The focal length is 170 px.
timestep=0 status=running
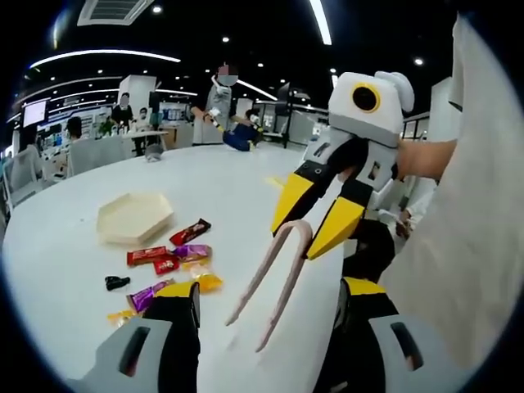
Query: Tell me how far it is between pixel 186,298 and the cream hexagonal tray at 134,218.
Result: 38 centimeters
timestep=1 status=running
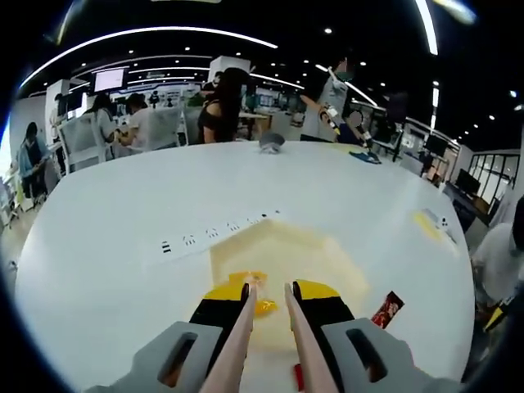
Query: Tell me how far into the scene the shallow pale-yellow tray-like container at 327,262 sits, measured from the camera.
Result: 25 centimeters
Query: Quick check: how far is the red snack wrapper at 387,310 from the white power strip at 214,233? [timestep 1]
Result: 31 centimeters
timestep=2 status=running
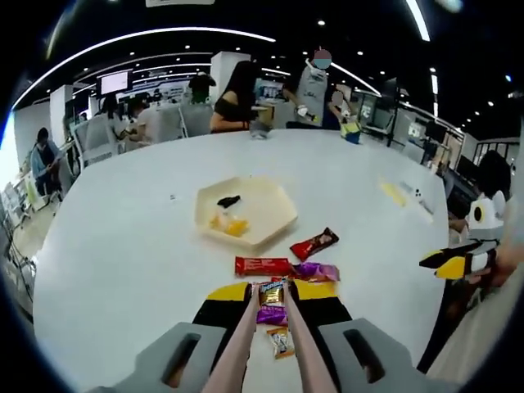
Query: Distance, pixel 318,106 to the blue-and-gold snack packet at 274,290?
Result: 154 centimeters
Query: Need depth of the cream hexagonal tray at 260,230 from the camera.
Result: 32 centimeters
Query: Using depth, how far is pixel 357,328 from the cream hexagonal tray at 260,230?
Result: 28 centimeters
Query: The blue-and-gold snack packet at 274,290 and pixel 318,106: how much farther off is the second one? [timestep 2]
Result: 118 centimeters
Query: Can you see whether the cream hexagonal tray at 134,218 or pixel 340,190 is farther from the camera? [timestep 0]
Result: pixel 340,190
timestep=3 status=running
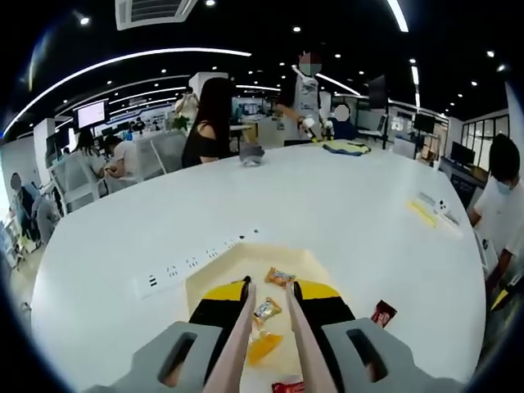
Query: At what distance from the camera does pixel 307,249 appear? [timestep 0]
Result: 11 centimeters
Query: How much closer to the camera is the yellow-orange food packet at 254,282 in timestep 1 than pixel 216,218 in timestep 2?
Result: 11 centimeters
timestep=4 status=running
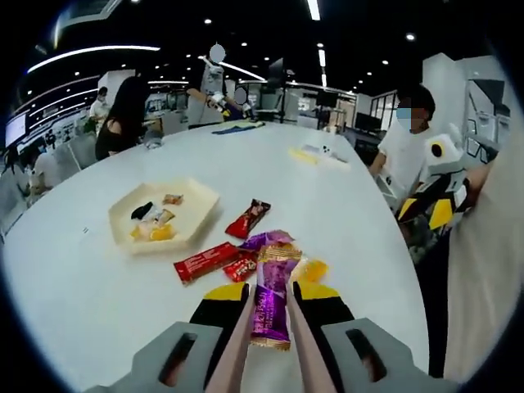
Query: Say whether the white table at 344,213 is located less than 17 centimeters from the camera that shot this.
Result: no
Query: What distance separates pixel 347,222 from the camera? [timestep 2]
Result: 37 centimeters
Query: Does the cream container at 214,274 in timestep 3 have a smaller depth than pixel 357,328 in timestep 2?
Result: no
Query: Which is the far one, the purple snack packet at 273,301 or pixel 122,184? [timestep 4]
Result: pixel 122,184
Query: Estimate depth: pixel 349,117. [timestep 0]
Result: 14 centimeters
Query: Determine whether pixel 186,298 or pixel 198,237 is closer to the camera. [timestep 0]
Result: pixel 186,298
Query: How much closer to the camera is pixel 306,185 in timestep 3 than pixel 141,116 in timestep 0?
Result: 242 centimeters
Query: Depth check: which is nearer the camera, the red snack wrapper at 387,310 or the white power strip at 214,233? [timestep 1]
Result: the red snack wrapper
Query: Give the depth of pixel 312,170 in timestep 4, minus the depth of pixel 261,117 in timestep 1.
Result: -250 centimeters
